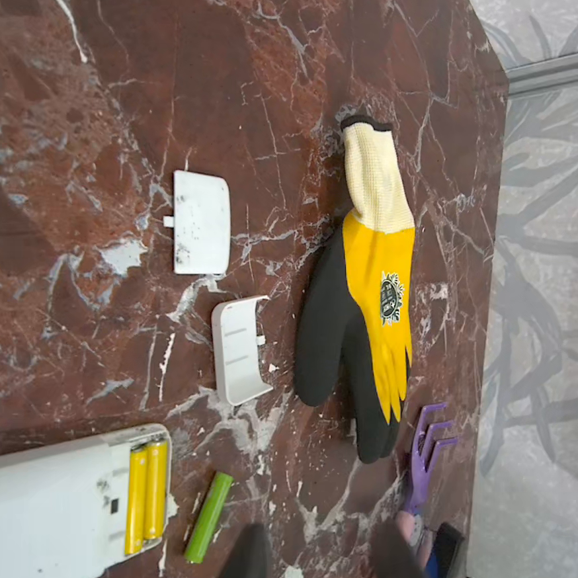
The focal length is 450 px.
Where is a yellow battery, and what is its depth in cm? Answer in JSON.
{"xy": [159, 459], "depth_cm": 21.2}
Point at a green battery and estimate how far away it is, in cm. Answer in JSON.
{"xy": [203, 532], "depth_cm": 24.1}
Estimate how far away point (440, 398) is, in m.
0.518
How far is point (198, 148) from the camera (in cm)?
23.6
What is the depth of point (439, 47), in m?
0.470
